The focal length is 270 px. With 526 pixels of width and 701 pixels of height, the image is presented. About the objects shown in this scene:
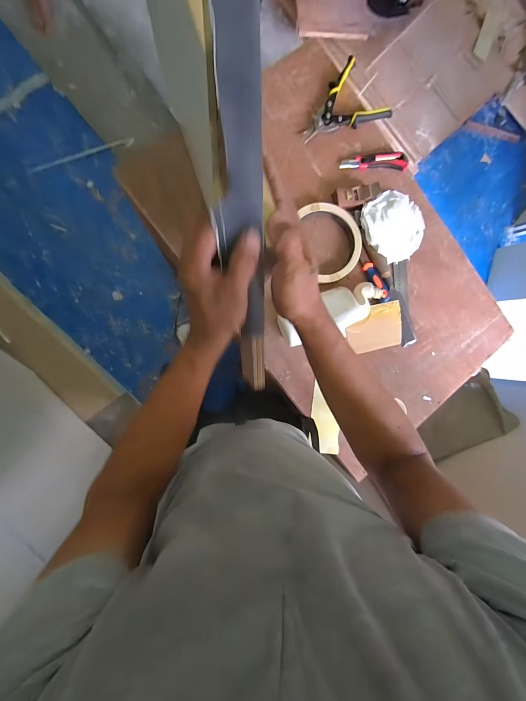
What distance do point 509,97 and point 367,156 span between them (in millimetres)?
1757

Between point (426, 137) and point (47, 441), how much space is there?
2.454 meters

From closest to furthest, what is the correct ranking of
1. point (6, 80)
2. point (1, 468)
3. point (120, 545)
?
point (120, 545), point (1, 468), point (6, 80)

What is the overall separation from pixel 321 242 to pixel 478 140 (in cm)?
187.7

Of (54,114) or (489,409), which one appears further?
(54,114)

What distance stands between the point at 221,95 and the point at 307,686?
36.5 cm

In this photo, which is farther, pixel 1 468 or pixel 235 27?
pixel 1 468

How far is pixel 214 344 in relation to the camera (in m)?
0.299

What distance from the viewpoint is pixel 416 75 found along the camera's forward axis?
1458mm

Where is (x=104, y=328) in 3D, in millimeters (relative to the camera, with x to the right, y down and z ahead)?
(-763, -105, 1280)

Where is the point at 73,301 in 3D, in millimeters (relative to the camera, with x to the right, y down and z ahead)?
(-910, -237, 1273)

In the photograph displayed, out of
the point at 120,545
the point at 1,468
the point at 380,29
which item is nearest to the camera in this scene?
the point at 120,545

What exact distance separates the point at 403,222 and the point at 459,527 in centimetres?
67.4

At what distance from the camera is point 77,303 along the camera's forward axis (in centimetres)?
127.6

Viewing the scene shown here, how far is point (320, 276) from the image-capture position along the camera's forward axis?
62.6 cm

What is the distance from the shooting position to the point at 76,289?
1284 mm

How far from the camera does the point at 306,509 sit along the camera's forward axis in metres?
0.235

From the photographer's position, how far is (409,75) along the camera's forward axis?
1456mm

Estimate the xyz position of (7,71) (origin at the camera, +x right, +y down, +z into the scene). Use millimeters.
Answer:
(-1179, -1289, 1224)

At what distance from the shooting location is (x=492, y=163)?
162.7 cm

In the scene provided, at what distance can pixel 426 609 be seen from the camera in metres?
0.159

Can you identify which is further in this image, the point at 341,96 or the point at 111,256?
the point at 111,256

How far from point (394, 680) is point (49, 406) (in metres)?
1.457
